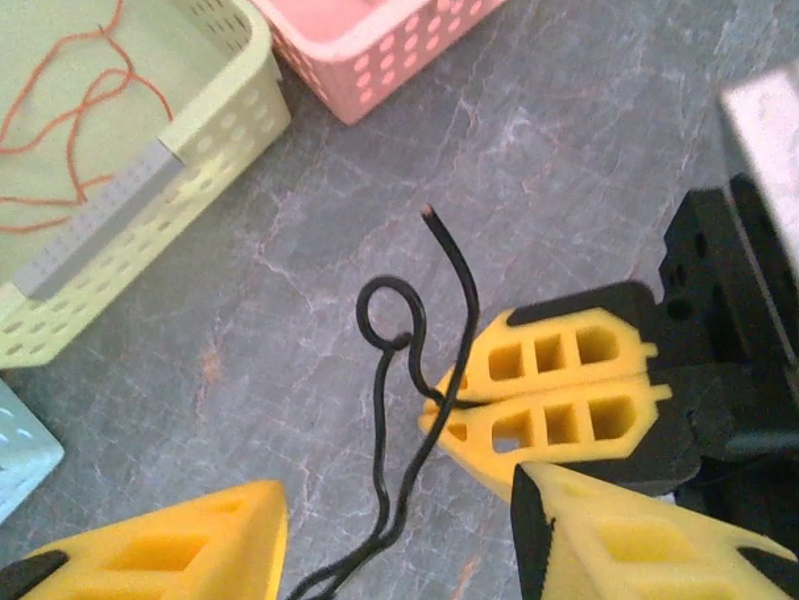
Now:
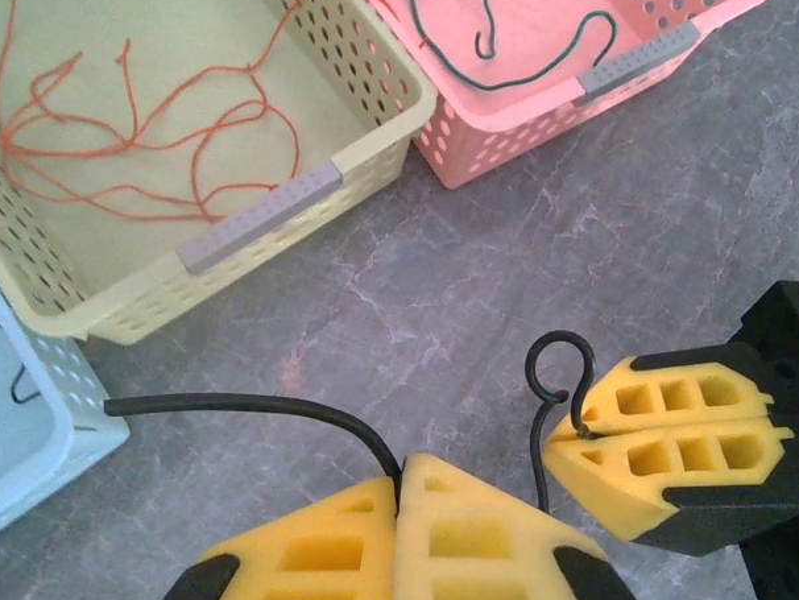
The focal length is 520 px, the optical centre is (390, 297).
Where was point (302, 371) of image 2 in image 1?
[223, 359]
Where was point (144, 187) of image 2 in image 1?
[25, 194]
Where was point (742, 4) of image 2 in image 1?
out of view
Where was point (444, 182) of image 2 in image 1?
[341, 118]
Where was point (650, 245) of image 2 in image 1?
[596, 143]
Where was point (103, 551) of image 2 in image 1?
hidden
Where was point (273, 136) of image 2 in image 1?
[143, 105]
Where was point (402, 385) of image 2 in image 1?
[328, 356]
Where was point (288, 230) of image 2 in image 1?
[167, 215]
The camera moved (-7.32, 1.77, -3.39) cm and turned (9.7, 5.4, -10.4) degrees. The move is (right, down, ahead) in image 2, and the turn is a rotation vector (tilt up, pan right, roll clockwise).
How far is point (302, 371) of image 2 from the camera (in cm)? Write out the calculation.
In image 1: (223, 359)
Lens distortion: small
Without the rotation = (223, 359) rotated by (-9.7, -5.4, 10.4) degrees = (144, 416)
Shift in x = 144 - 302 = -158 px
Pixels from centre = 144 - 390 = -246 px
Depth = (focal length · move right - pixels from centre · move ahead) / shift = (520 · (-7.32) - (-246) · (-3.39)) / (-158) = (-3806.4 - 833.94) / (-158) = -4640.34 / (-158) = 29.4 cm
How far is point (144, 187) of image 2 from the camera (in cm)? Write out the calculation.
In image 1: (25, 194)
Lens distortion: small
Without the rotation = (25, 194) rotated by (-9.7, -5.4, 10.4) degrees = (-22, 208)
Shift in x = -22 - 144 = -166 px
Pixels from centre = -22 - 390 = -412 px
Depth = (focal length · move right - pixels from centre · move ahead) / shift = (520 · (-7.32) - (-412) · (-3.39)) / (-166) = (-3806.4 - 1396.68) / (-166) = -5203.08 / (-166) = 31.3 cm
